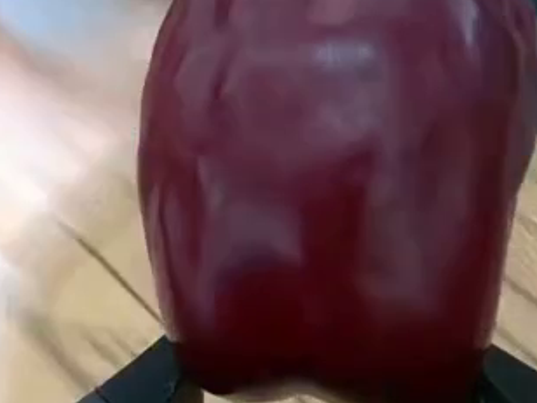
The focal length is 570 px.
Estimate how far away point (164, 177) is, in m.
0.085
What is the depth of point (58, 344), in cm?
32.7
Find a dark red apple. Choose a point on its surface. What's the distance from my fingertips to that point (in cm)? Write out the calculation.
Where the fingertips would meet: at (305, 345), depth ≈ 10.9 cm
Dark red apple: at (344, 79), depth ≈ 7.4 cm
Ahead = object depth − fingertip depth = 7.4 − 10.9 = -3.5 cm
Right of the fingertips ≈ 0.2 cm
Down from the fingertips ≈ -4.0 cm
Total distance = √(ahead² + right² + down²) = √((-3.5)² + 0.2² + (-4.0)²) = 5.3 cm
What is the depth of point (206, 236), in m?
0.080
